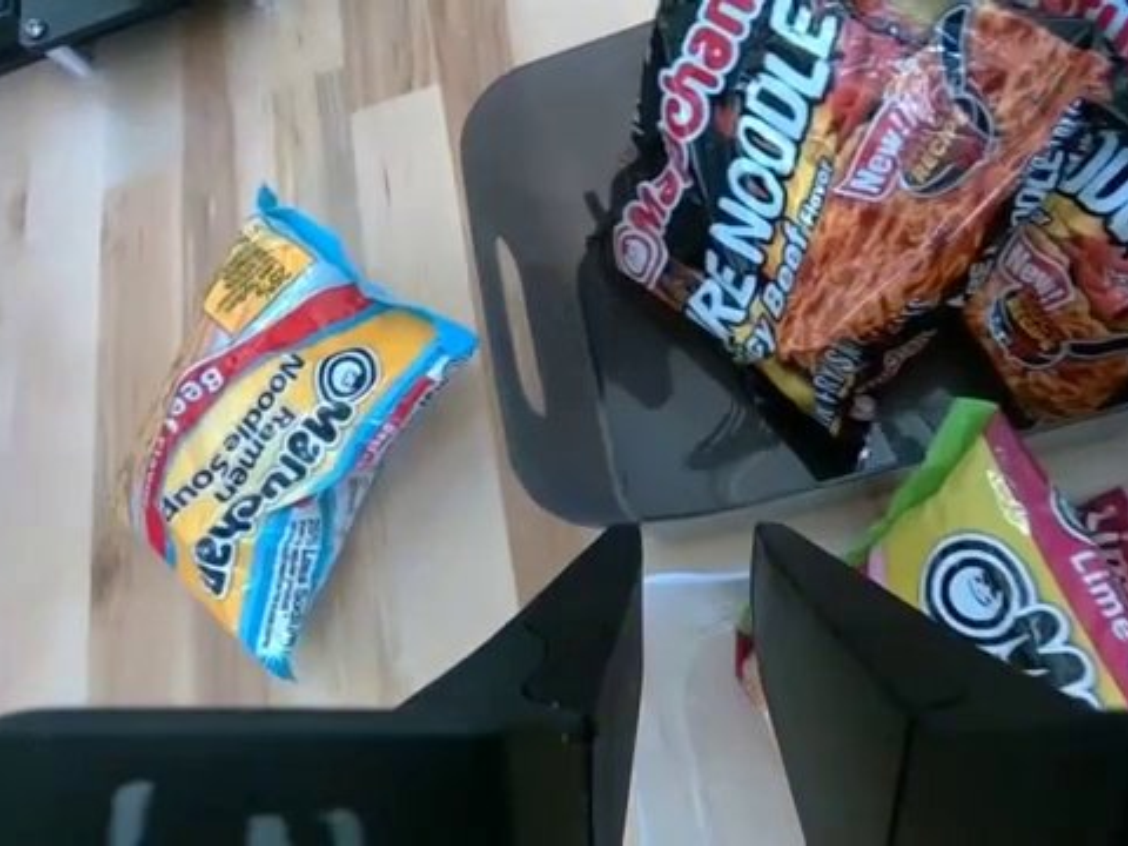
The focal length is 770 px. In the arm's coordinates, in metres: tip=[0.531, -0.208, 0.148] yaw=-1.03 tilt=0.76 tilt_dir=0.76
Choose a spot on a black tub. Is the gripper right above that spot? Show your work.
Black tub: at (572, 388)
Where the gripper would land: (760, 654)
Error right in the image ≈ -0.062 m
Error up in the image ≈ 0.093 m
Image right, in the arm's axes = (cos(yaw), sin(yaw)) = (cos(-1.03), sin(-1.03)) = (0.515, -0.857)
Image up, in the arm's axes = (-sin(yaw), cos(yaw)) = (0.857, 0.515)
Move = error right × image right + error up × image up = -0.062 × (0.515, -0.857) + 0.093 × (0.857, 0.515) = (0.048, 0.101) m
Goal = tip + move = (0.531, -0.208) + (0.048, 0.101) = (0.579, -0.107) m
Length of the move = √(0.048² + 0.101²) = 0.112 m
Lined up (within 0.02 m)? 0.112 ≥ 0.02, so no
